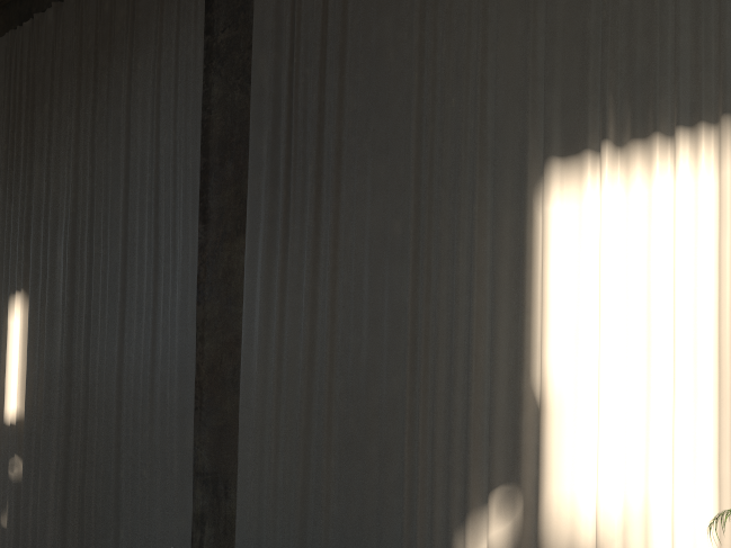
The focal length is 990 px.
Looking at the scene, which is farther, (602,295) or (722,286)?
(602,295)

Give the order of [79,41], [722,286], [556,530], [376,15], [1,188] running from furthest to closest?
1. [1,188]
2. [79,41]
3. [376,15]
4. [556,530]
5. [722,286]

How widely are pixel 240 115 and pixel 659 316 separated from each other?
6.38m

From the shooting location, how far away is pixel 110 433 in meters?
13.2

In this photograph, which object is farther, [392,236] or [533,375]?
[392,236]

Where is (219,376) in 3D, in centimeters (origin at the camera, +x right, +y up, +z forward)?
(-177, -124, 1200)

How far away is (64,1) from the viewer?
51.4 ft

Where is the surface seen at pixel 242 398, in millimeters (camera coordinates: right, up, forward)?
(-1411, -1426, 11332)

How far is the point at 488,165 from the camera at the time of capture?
949 centimetres

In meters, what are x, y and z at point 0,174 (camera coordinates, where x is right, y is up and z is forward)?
(-5.79, 1.52, 16.39)

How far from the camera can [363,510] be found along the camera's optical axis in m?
9.74

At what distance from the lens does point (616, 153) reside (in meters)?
8.52

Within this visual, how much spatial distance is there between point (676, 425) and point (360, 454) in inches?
136

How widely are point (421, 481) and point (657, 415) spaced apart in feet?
8.19

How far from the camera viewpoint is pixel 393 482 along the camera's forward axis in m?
9.56

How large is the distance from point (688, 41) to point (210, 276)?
21.0ft

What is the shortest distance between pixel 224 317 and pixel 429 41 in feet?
13.4

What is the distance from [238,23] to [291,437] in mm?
5257

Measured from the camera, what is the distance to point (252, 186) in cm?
1183

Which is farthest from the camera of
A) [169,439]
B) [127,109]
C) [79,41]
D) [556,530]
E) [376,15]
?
[79,41]

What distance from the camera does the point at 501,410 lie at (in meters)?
8.78

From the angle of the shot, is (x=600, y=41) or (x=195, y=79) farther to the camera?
(x=195, y=79)

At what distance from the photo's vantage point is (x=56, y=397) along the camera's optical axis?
14281mm
